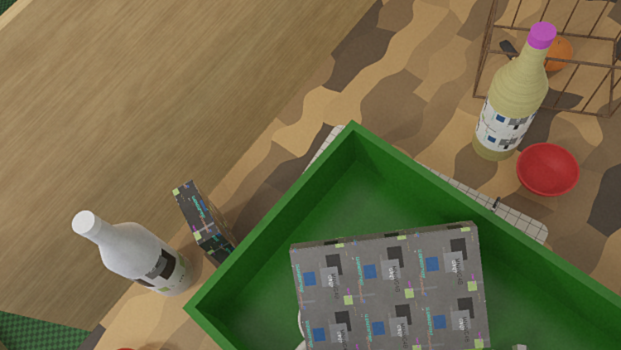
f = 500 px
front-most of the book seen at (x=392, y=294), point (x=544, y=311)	the book seen at (x=392, y=294)
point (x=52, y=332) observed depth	66.5 inches
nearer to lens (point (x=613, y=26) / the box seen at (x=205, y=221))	the box seen at (x=205, y=221)
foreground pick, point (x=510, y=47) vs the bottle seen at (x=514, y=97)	the bottle seen at (x=514, y=97)
